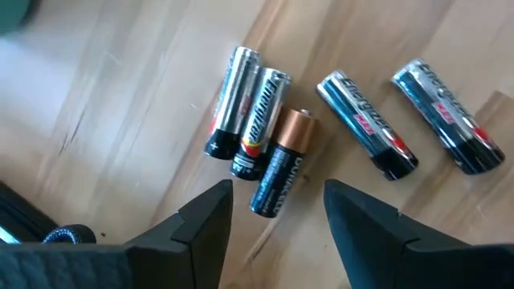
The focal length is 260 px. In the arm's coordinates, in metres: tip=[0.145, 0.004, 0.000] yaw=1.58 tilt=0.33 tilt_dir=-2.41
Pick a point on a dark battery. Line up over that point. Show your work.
Dark battery: at (234, 101)
Going straight down, the gripper lands at: (284, 189)
Error right in the picture ≈ -0.022 m
Error up in the picture ≈ 0.038 m
Picture right, in the arm's axes = (cos(yaw), sin(yaw)) = (cos(1.58), sin(1.58)) = (-0.009, 1.000)
Picture up, in the arm's axes = (-sin(yaw), cos(yaw)) = (-1.000, -0.009)
Move = error right * picture right + error up * picture up = -0.022 * (-0.009, 1.000) + 0.038 * (-1.000, -0.009) = (-0.038, -0.022) m
Target = tip + move = (0.145, 0.004) + (-0.038, -0.022) = (0.107, -0.018) m
Distance to move = sqrt((-0.038)^2 + (-0.022)^2) = 0.044 m
Lined up before the move (within 0.02 m)? 0.044 >= 0.02, so no
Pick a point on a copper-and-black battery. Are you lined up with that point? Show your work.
Copper-and-black battery: at (297, 128)
Going straight down, the gripper lands at: (284, 189)
Error right in the picture ≈ 0.005 m
Error up in the picture ≈ 0.027 m
Picture right, in the arm's axes = (cos(yaw), sin(yaw)) = (cos(1.58), sin(1.58)) = (-0.009, 1.000)
Picture up, in the arm's axes = (-sin(yaw), cos(yaw)) = (-1.000, -0.009)
Move = error right * picture right + error up * picture up = 0.005 * (-0.009, 1.000) + 0.027 * (-1.000, -0.009) = (-0.027, 0.005) m
Target = tip + move = (0.145, 0.004) + (-0.027, 0.005) = (0.118, 0.009) m
Distance to move = sqrt((-0.027)^2 + 0.005^2) = 0.027 m
Lined up (within 0.02 m)? 0.027 >= 0.02, so no
